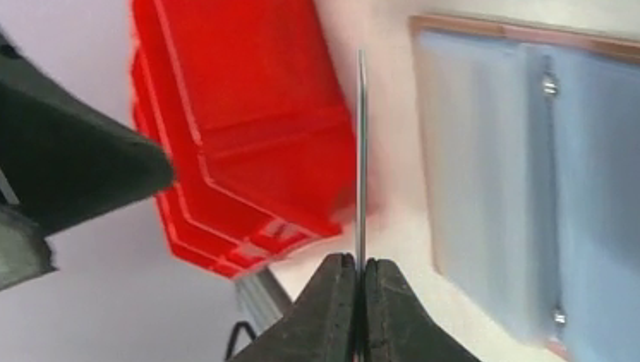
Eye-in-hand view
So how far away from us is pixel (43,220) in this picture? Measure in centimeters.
26.3
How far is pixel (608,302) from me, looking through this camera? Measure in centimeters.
19.8
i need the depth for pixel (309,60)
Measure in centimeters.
37.5
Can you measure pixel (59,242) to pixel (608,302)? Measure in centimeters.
67.4
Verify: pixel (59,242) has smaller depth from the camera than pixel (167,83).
no
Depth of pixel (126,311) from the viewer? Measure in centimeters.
82.7
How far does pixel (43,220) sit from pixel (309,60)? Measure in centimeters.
16.2
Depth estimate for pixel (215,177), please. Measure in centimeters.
34.5
